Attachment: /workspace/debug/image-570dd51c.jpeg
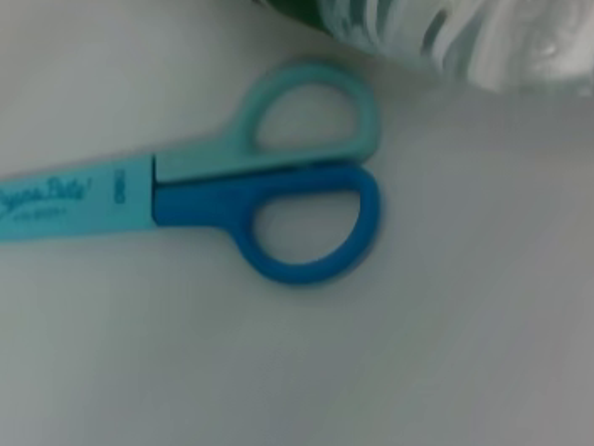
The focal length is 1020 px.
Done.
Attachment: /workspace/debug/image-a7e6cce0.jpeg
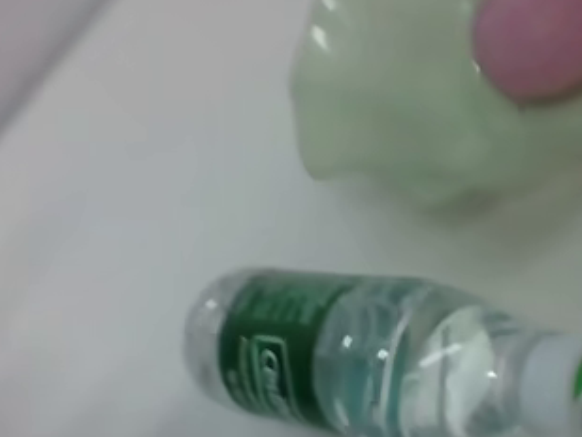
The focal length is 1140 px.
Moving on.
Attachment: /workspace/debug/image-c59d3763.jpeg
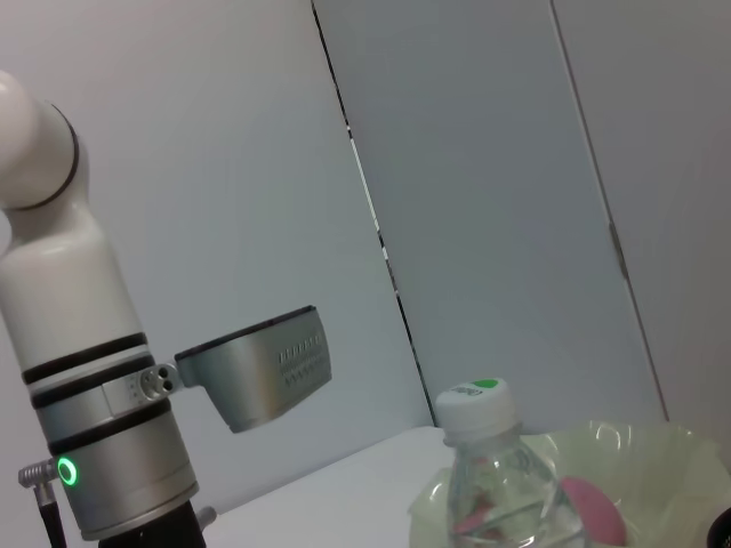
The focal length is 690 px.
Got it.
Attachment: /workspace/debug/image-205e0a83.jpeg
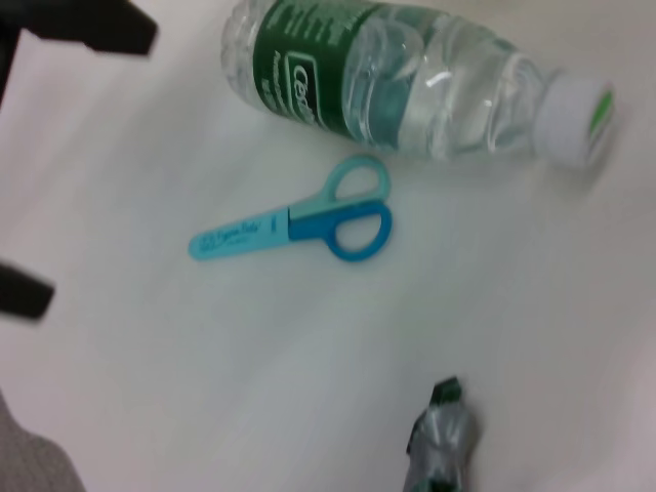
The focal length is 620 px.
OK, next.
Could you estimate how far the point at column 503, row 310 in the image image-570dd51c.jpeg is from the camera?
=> roughly 21.5 cm
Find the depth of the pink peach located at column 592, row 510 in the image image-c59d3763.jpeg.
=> roughly 44.9 cm
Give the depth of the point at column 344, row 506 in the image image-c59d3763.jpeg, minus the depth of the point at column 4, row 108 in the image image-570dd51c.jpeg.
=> 43.8 cm
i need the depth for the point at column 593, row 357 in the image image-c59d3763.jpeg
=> roughly 62.4 cm
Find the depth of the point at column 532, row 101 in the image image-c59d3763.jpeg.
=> roughly 59.9 cm
